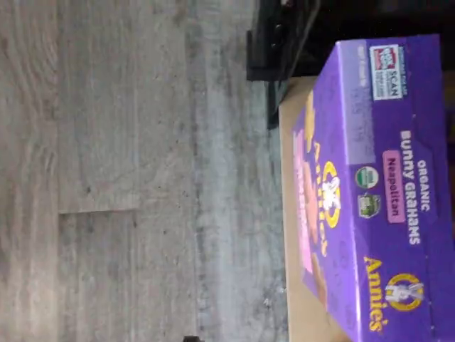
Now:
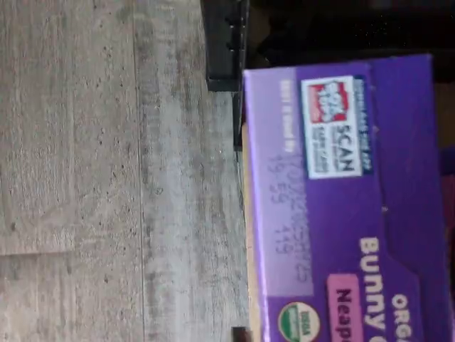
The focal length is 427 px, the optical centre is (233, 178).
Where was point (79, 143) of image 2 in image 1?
[142, 122]
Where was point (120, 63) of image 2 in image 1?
[175, 58]
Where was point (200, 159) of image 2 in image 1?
[240, 135]
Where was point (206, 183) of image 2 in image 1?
[244, 155]
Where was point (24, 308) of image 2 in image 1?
[98, 254]
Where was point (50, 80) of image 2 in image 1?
[118, 71]
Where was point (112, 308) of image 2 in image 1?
[170, 254]
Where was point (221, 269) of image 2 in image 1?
[256, 224]
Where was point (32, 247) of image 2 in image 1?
[104, 206]
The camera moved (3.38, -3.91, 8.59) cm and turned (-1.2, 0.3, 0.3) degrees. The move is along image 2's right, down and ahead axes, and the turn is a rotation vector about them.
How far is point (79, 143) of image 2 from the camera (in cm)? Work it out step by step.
Same point in image 1: (142, 122)
Lens distortion: small
Without the rotation = (142, 122) rotated by (1.2, -0.3, -0.3) degrees = (139, 113)
Shift in x = 139 - 79 = 60 px
Pixels from centre = 139 - 233 = -94 px
Depth = (focal length · move right - pixels from centre · move ahead) / shift = (427 · 3.38 - (-94) · 8.59) / 60 = (1443.26 - (-807.46)) / 60 = 2250.72 / 60 = 37.5 cm
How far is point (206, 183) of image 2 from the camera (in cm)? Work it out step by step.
Same point in image 1: (244, 155)
Lens distortion: small
Without the rotation = (244, 155) rotated by (1.2, -0.3, -0.3) degrees = (242, 146)
Shift in y = 146 - 183 = -37 px
Pixels from centre = 146 - 178 = -32 px
Depth = (focal length · move down - pixels from centre · move ahead) / shift = (427 · (-3.91) - (-32) · 8.59) / (-37) = (-1669.57 - (-274.88)) / (-37) = -1394.69 / (-37) = 37.7 cm
